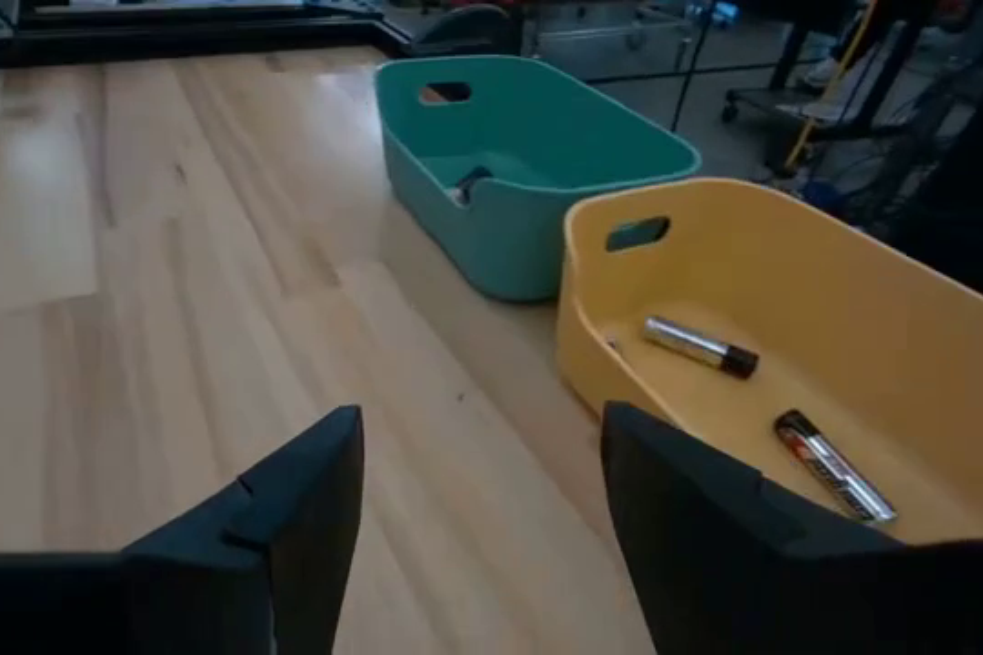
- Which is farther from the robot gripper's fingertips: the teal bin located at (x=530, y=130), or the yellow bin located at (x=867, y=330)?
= teal bin
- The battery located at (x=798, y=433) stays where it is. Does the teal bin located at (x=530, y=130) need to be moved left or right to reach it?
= right
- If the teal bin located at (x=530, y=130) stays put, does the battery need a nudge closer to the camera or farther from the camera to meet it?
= farther
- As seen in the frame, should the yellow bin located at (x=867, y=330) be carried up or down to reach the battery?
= down
